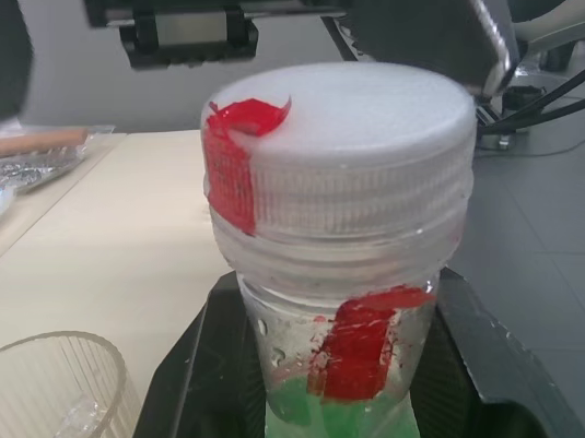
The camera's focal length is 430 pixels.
Question: What's the distance to the surface at [68, 166] from the camera position? Reply in plain English.
Answer: Roughly 0.506 m from the viewpoint.

Question: How far back from the lens is the surface at [37, 368]? Reply in plain English.
Answer: 0.167 m, roughly.

Question: What is the distance between the camera and the surface at [38, 166]? Reply in plain English.
Answer: Approximately 0.478 m.

Question: Which has more distance from the camera: the surface at [270, 316] or the surface at [10, 182]? Reply in plain English.
Answer: I'd go with the surface at [10, 182].

Question: distance camera the surface at [142, 11]
Reply in plain English.
Answer: That's 0.096 m.

